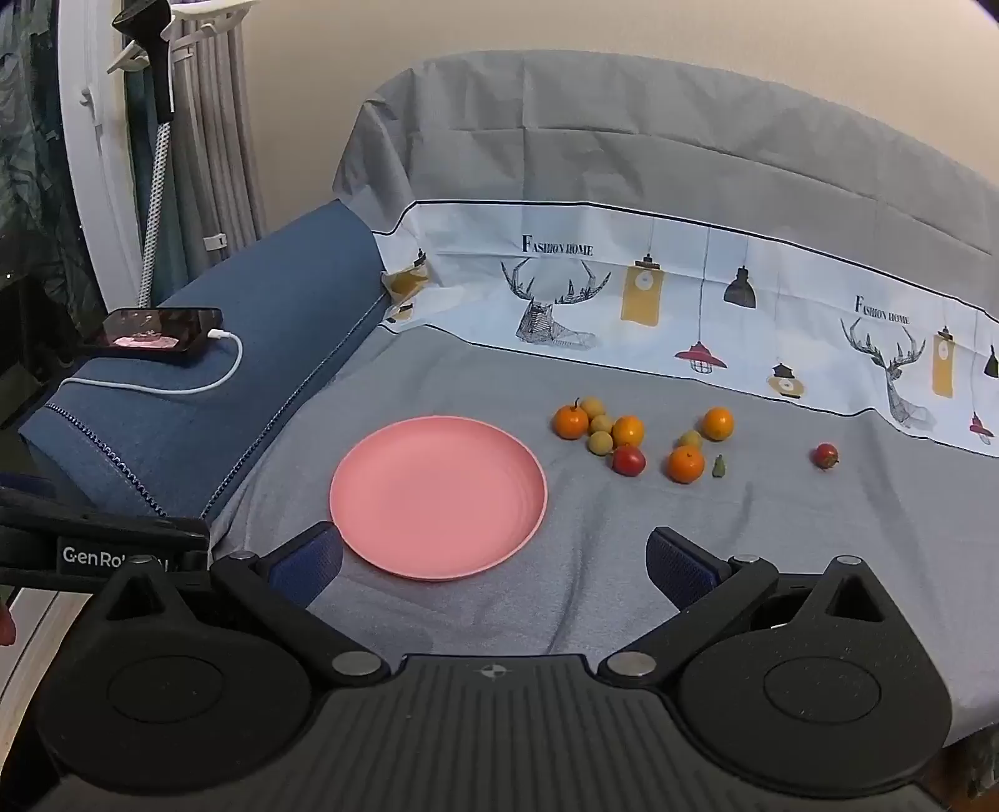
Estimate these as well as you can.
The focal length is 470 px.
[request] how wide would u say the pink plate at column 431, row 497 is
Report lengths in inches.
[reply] I'd put it at 7.9 in.
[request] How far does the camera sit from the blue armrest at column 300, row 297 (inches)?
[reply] It's roughly 20.1 in from the lens.
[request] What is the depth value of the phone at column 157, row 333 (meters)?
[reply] Roughly 0.354 m from the viewpoint.
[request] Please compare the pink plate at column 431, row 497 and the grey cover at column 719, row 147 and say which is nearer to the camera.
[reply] That would be the pink plate.
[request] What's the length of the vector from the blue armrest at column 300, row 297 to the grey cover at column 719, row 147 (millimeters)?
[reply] About 656 mm apart.
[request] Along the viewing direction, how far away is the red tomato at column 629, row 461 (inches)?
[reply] Approximately 18.2 in.
